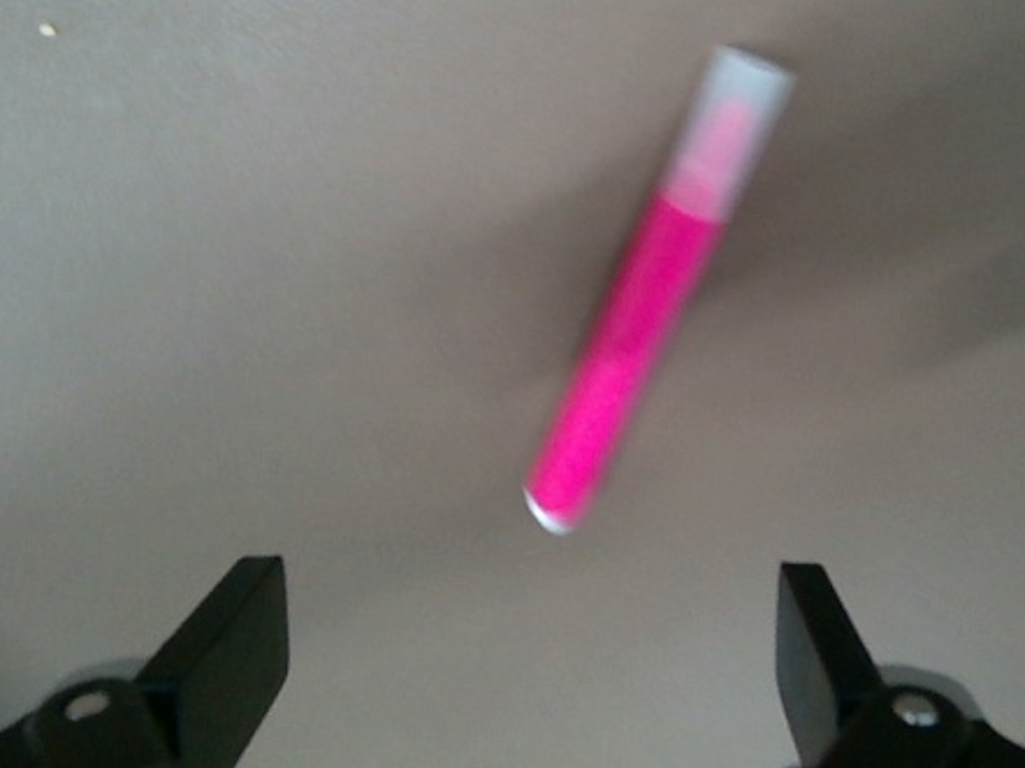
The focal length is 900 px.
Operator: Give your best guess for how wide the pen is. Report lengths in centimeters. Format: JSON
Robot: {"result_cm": 1.7}
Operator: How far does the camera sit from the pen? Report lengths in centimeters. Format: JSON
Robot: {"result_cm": 21.3}
